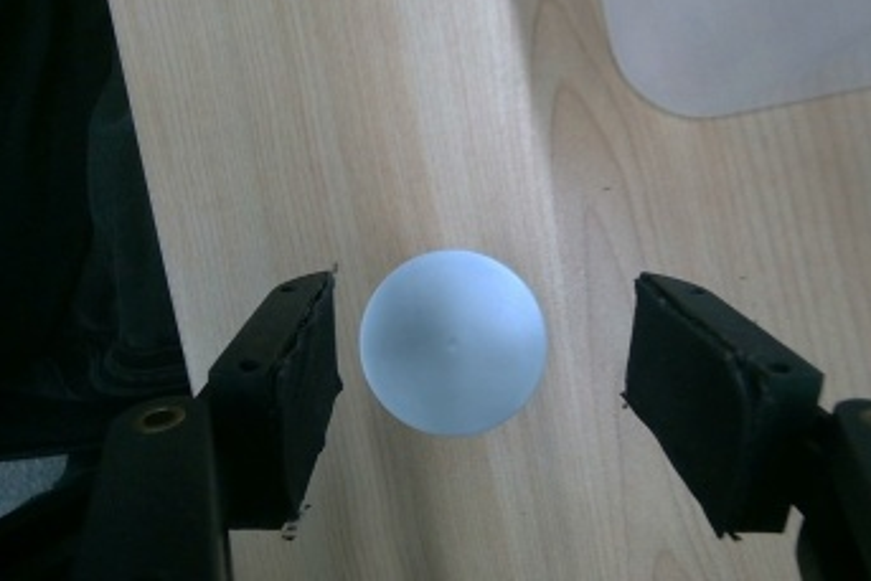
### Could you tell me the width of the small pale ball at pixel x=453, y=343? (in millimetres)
40 millimetres

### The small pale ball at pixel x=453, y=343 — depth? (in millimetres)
118 millimetres

